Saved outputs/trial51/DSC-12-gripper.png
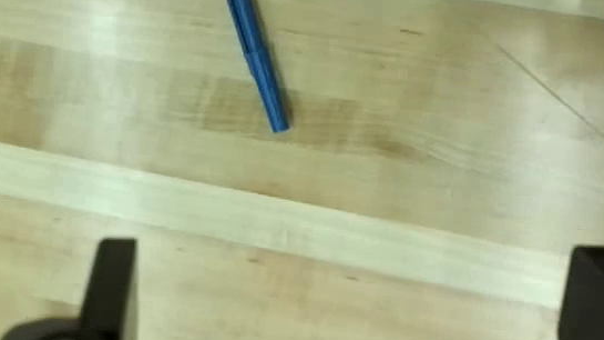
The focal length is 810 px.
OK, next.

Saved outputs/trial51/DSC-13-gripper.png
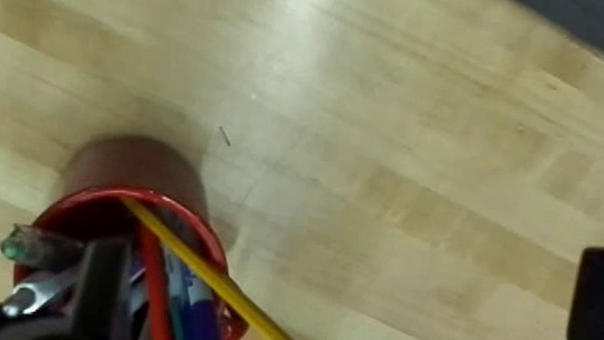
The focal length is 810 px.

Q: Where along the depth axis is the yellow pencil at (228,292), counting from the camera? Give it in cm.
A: About 32.9 cm from the camera.
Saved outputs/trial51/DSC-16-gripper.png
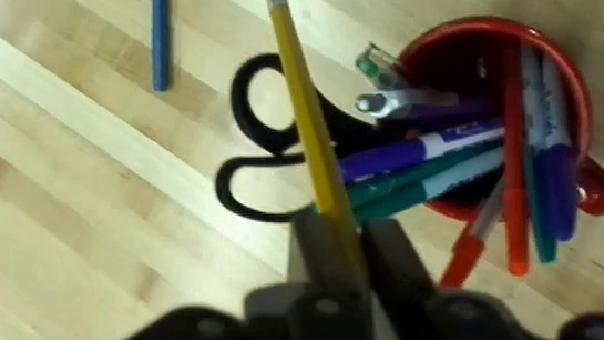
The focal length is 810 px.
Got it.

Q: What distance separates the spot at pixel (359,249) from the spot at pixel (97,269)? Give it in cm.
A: Roughly 42.6 cm in a straight line.
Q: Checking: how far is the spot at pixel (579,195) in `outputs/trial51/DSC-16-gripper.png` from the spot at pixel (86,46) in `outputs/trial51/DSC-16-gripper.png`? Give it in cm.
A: Looks like 31.7 cm.
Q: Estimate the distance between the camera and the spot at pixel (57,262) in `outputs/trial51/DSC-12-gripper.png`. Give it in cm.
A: Roughly 40.6 cm from the viewpoint.
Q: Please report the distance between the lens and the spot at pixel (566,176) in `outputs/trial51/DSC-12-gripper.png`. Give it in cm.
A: That's 38.0 cm.
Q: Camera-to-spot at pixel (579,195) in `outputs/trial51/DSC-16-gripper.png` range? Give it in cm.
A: 37.2 cm or so.
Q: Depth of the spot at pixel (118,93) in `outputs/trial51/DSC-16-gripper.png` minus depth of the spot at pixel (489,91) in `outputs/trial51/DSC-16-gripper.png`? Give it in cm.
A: By about 12.2 cm.
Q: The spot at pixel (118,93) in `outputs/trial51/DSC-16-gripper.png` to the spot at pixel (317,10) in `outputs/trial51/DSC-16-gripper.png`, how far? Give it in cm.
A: I get 14.6 cm.
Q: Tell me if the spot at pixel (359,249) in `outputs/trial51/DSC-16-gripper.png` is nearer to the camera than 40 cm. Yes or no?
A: Yes.
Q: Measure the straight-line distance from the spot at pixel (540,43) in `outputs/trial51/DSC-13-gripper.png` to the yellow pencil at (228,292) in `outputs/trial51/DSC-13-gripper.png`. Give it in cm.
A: The distance is about 20.1 cm.
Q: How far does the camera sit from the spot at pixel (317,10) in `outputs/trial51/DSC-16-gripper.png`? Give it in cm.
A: I'd estimate 46.8 cm.
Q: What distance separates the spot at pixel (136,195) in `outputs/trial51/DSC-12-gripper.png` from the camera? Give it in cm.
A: Around 39.4 cm.
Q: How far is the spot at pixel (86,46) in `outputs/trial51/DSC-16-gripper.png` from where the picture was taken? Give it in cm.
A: It's roughly 52.5 cm from the lens.
